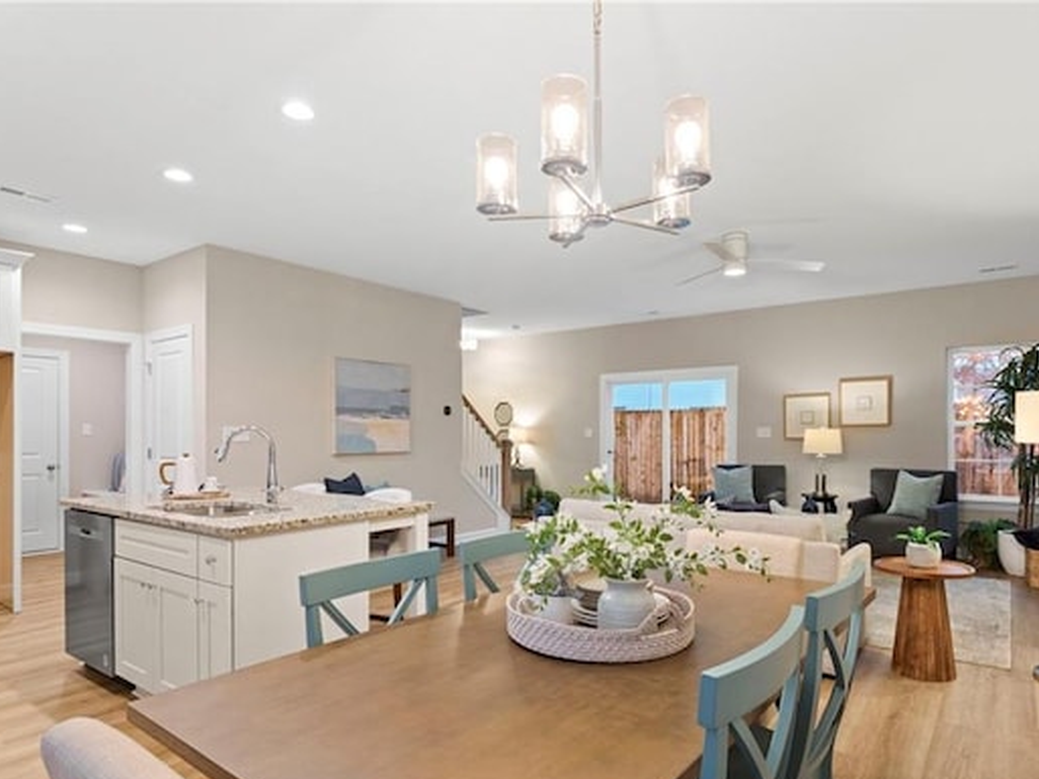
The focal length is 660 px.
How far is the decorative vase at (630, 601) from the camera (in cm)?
152.3
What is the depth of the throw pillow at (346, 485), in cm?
533.6
